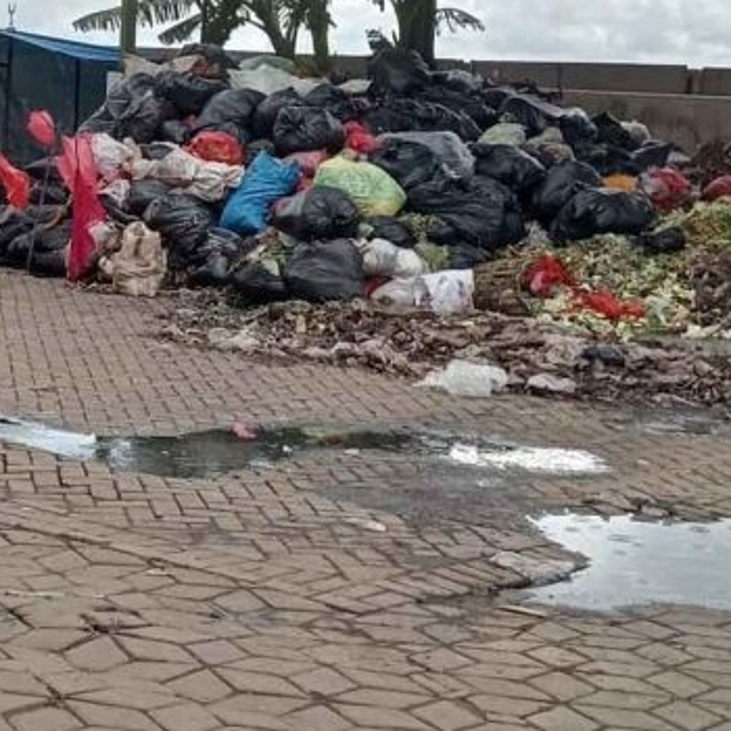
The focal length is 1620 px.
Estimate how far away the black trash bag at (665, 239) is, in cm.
1321.9
